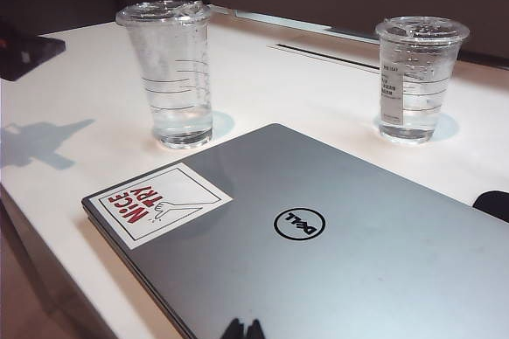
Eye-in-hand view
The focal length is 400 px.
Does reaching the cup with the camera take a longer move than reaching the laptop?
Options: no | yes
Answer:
yes
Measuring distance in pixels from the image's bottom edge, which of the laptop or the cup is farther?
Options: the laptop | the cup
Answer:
the cup
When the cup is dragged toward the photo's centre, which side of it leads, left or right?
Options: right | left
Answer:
left
